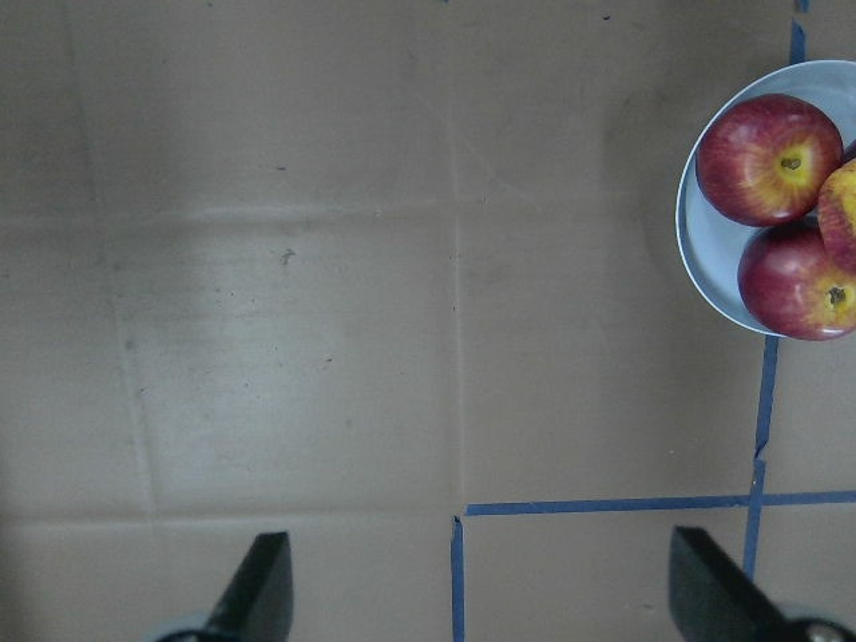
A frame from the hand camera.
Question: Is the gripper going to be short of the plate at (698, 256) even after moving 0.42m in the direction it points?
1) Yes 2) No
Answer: 2)

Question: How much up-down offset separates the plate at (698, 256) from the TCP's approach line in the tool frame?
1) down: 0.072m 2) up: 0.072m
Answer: 2)

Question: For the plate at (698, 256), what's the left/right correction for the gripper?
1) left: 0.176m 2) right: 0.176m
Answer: 2)

